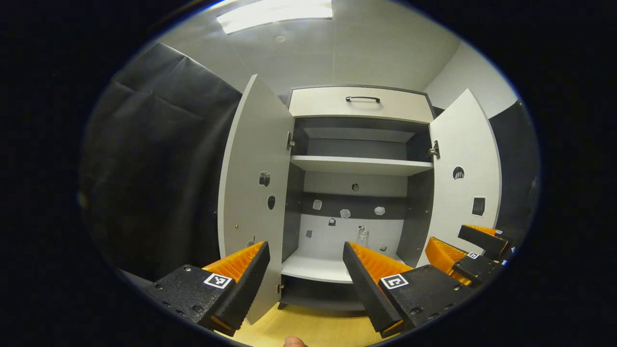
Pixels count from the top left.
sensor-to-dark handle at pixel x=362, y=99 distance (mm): 438
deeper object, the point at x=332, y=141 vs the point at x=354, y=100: point at x=332, y=141
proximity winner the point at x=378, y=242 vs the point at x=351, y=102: point at x=351, y=102
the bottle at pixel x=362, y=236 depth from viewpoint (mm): 598
